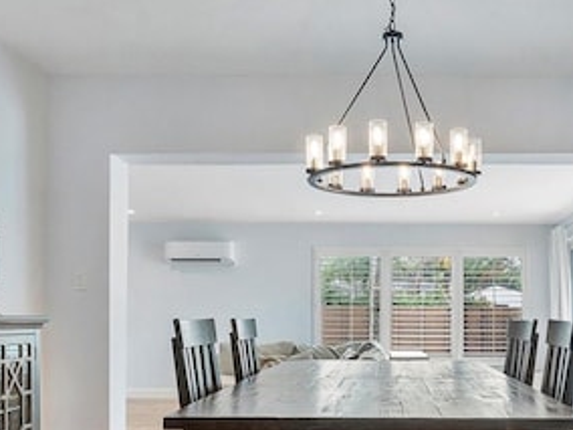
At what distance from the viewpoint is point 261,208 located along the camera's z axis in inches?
359

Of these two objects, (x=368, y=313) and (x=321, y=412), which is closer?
(x=321, y=412)

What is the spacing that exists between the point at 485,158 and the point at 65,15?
242cm

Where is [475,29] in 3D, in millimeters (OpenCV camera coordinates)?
(966, -935, 4140)

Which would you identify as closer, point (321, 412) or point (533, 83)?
point (321, 412)

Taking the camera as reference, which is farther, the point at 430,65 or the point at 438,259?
the point at 438,259

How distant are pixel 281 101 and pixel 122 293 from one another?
1.61 metres

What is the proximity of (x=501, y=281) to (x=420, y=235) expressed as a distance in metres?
1.21

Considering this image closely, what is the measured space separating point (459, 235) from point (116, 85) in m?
6.02

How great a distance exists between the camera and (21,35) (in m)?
4.58

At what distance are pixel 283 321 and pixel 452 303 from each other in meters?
2.20

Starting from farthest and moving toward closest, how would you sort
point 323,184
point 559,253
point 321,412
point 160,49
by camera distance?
point 559,253
point 160,49
point 323,184
point 321,412

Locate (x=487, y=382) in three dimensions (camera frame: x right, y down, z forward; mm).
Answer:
(756, 628, 2907)

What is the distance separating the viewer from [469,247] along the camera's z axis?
400 inches

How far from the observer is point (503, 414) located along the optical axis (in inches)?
79.4

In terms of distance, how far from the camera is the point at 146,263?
10302 millimetres

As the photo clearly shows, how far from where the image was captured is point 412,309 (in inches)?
401

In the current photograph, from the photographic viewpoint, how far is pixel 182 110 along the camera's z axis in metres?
5.13

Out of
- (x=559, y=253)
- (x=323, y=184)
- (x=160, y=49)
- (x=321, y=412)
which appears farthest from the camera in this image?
(x=559, y=253)

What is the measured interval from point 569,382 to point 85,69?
11.9 feet

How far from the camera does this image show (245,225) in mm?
10328

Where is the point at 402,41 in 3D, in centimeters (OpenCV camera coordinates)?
(63, -91, 436)

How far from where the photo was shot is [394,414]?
2047mm
